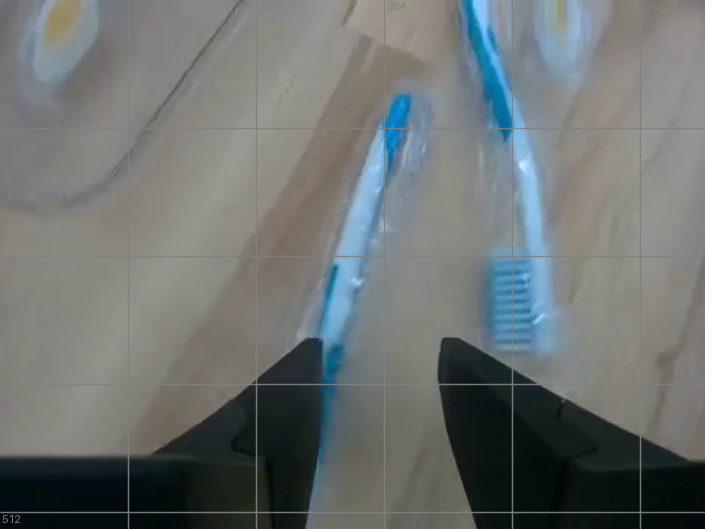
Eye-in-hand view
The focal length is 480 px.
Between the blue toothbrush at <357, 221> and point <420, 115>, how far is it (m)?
0.043
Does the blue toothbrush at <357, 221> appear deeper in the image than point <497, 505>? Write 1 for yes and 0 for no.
1
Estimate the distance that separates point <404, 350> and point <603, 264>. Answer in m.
0.066
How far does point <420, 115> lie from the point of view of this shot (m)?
0.157
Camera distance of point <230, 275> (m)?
0.141
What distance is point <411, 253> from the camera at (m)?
0.143
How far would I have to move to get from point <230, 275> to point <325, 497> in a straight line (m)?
0.067
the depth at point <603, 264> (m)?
0.143
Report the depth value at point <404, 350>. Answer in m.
0.135
